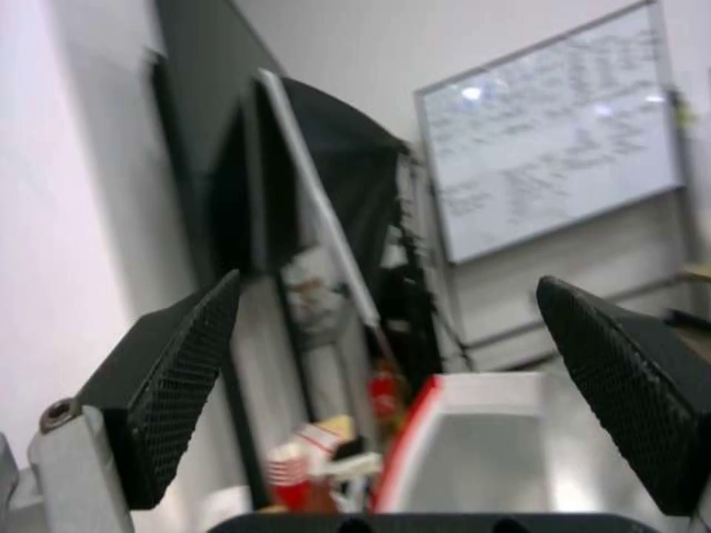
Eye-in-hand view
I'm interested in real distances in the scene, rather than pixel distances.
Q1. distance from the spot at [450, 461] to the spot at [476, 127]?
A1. about 2.19 m

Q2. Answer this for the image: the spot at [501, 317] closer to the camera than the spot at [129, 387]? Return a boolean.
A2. false

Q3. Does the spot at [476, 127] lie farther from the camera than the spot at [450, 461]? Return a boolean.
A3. true

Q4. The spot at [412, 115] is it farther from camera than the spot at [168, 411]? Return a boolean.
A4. true

